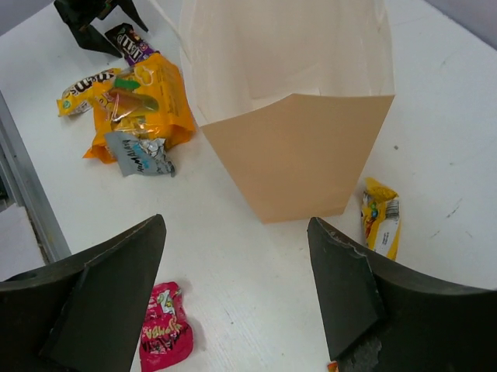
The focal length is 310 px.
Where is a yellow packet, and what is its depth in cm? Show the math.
Pixel: (380, 213)
Edges: (362, 218), (399, 218)
Apparent size = 399 - 362 = 37 px
Physical size ≈ 4.8 cm
Distance = focal length · physical size / apparent size = 310 · 4.8 / 37 = 40.2 cm
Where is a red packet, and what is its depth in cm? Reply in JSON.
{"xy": [166, 339], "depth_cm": 38.2}
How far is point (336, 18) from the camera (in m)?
0.311
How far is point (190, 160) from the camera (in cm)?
47.8
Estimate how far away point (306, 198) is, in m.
0.330
